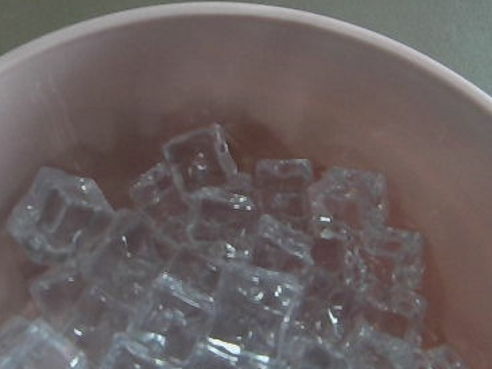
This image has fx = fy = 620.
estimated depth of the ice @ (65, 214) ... 20.0 centimeters.
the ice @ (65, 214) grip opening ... 2.7 centimeters.
